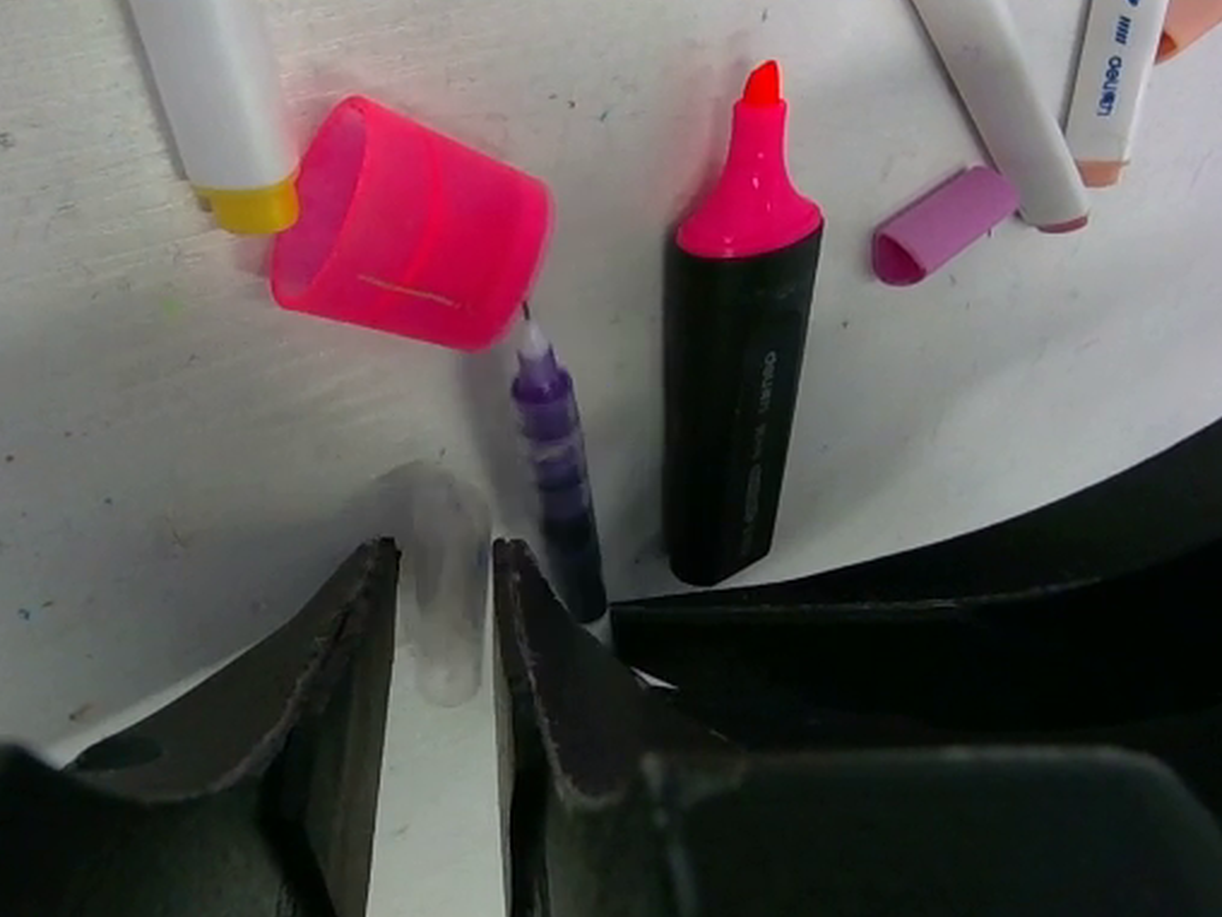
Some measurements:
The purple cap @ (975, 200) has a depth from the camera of 19 centimetres.
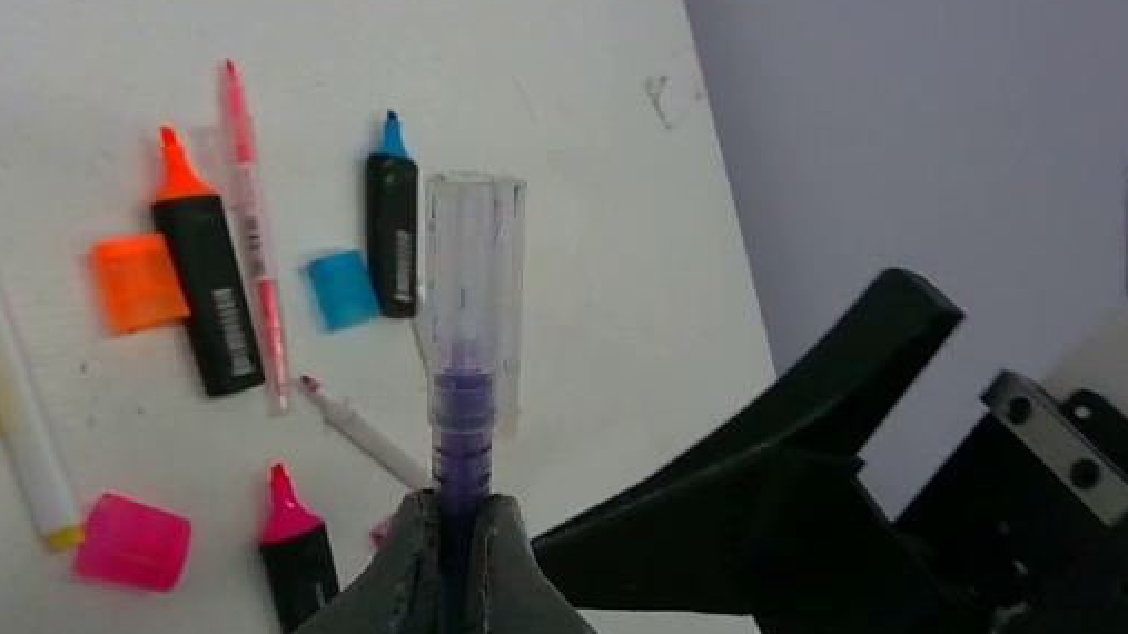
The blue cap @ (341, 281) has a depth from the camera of 37 centimetres.
